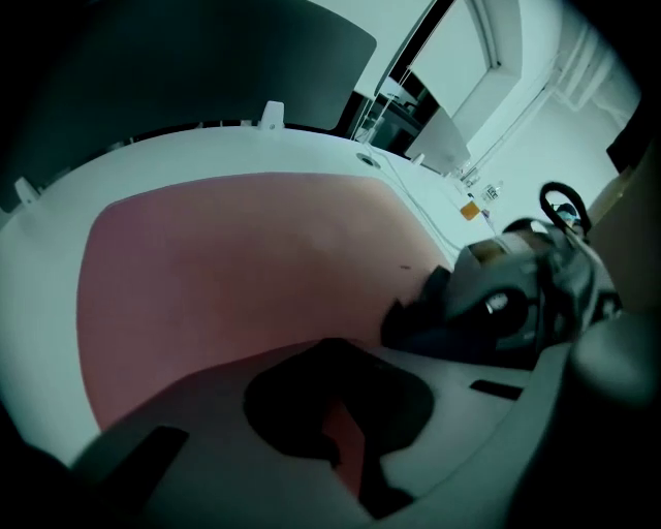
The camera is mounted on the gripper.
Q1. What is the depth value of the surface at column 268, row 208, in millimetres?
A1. ~145 mm

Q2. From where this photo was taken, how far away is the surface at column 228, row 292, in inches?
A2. ~3.8 in

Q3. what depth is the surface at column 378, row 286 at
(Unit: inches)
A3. ~5.8 in

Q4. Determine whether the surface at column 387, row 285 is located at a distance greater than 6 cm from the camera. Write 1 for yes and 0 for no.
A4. 1

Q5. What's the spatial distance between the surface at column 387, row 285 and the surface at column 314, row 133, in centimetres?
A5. ~37.8 cm

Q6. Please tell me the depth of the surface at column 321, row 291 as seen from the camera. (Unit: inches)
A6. ~4.9 in

